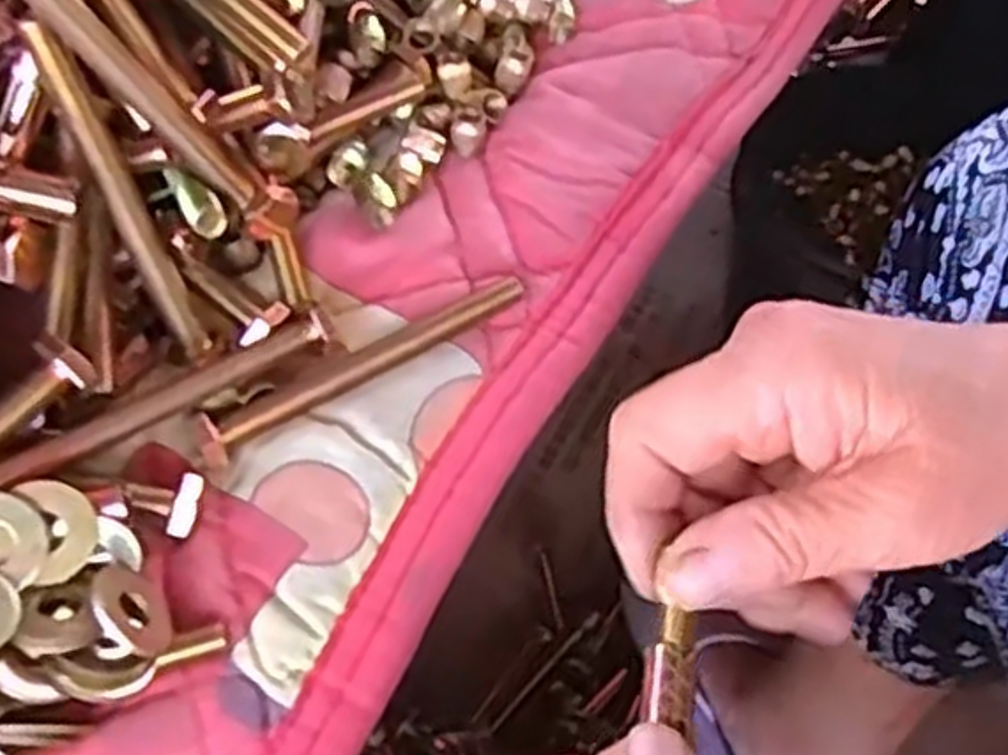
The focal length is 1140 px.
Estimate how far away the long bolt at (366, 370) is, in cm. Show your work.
Opposite edges: (215, 439), (517, 282)
Actual size ≈ 9.9 cm
Size in the image = √((517 − 215)² + (439 − 282)²) = 340 px
Distance = focal length × actual size ÷ size in the image = 1140 × 9.9 ÷ 340 = 33.2 cm
